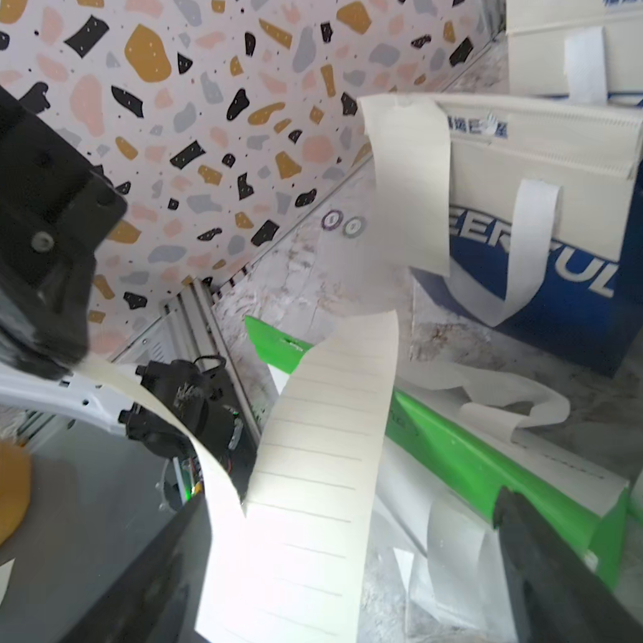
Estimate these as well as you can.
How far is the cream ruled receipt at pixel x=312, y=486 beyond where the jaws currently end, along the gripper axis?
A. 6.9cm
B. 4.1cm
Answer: B. 4.1cm
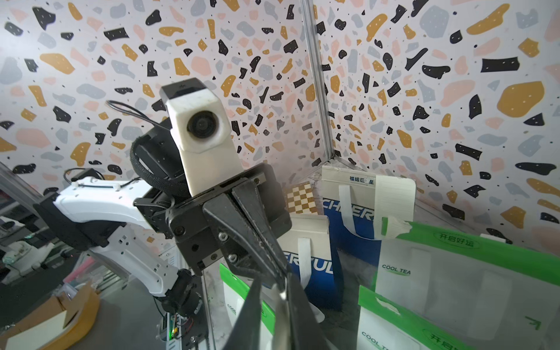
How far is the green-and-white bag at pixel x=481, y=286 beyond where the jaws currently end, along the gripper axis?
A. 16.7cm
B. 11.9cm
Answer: B. 11.9cm
